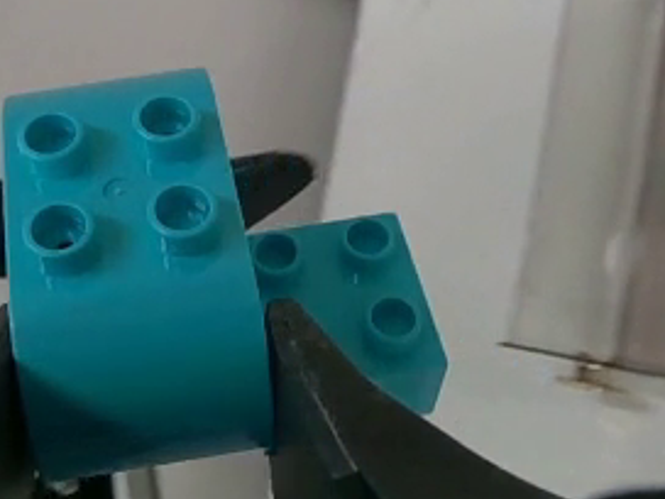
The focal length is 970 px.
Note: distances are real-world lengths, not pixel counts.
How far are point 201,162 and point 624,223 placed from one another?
1.581 ft

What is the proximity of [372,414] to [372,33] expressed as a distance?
32.23 inches

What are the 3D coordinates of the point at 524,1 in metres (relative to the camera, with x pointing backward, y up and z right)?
(-0.700, 0.176, 0.134)

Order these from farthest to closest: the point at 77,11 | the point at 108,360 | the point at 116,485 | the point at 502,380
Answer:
the point at 77,11 > the point at 502,380 > the point at 116,485 > the point at 108,360

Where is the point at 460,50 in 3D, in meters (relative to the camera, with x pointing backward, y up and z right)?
(-0.755, 0.153, 0.096)

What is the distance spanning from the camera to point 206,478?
0.95 meters

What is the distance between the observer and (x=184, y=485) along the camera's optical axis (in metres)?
0.94

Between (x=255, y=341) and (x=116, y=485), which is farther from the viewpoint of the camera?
(x=116, y=485)

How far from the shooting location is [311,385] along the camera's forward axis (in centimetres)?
10.6

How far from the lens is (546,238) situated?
557 mm

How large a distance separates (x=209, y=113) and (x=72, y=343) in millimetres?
40

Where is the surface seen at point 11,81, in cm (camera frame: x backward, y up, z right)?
(-84.8, 15.3, -29.4)

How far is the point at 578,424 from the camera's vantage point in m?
0.58

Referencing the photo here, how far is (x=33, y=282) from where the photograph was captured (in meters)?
0.12

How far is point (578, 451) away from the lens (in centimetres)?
57.5

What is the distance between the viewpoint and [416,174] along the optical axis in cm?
77.7

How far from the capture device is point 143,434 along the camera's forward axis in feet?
0.40

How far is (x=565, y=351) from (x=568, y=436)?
0.05m

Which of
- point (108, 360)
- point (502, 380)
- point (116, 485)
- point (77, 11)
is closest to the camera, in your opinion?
point (108, 360)

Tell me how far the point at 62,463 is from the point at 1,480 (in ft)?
0.05

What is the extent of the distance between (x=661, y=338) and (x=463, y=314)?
0.568 feet

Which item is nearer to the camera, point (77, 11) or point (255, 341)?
point (255, 341)

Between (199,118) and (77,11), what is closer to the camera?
(199,118)
